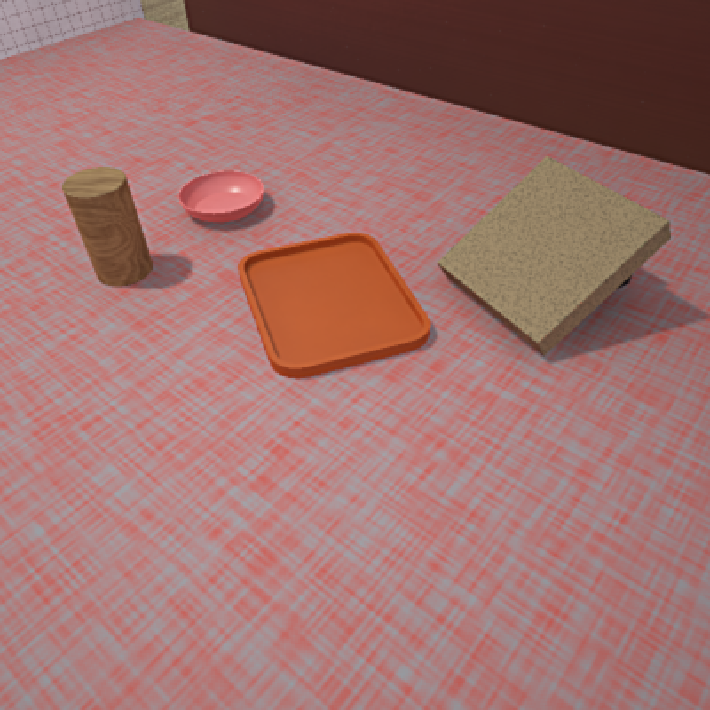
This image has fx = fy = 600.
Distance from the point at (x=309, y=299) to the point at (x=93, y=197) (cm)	17.7
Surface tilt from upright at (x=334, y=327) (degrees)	90
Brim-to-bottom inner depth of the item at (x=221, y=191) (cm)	1.6
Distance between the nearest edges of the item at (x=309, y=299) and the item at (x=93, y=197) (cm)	7.8
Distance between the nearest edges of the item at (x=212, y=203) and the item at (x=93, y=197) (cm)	5.9
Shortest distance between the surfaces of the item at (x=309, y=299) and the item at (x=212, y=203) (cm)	5.9
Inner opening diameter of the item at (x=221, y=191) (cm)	7.9
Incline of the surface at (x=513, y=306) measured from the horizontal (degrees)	32
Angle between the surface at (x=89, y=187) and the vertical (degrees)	89
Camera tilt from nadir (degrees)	47
